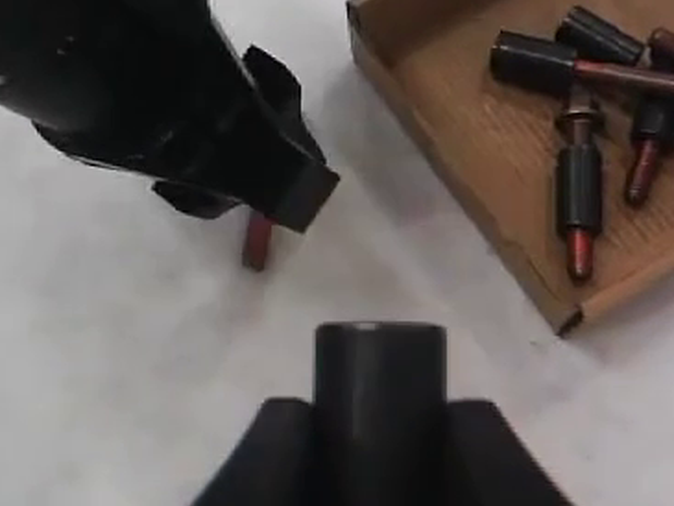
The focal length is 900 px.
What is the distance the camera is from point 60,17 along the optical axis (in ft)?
0.71

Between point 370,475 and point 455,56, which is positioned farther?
point 455,56

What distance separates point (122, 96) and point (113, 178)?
136mm

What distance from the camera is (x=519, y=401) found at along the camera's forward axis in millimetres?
337

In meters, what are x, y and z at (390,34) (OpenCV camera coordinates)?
(0.022, -0.091, 0.373)

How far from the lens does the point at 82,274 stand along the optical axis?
0.37m

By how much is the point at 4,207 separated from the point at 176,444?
0.402 feet

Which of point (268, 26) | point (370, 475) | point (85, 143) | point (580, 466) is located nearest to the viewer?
point (370, 475)

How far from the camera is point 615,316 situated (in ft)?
1.13

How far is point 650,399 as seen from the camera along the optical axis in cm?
33.4

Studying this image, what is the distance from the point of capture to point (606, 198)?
0.36m

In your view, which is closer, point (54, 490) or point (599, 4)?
point (54, 490)

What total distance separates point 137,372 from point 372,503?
0.26m

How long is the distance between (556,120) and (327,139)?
3.73 inches

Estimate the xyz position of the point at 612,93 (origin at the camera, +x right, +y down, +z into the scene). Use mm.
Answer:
(115, -67, 370)

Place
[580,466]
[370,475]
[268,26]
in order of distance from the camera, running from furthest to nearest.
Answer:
[268,26] → [580,466] → [370,475]

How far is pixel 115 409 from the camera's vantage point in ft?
1.14

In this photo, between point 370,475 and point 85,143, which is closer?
point 370,475

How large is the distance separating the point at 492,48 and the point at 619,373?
14.0 cm

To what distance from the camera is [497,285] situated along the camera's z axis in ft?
1.16

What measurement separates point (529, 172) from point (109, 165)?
0.580 ft

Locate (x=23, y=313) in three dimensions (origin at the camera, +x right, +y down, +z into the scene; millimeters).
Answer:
(-122, 23, 363)

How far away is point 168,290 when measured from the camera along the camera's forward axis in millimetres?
361
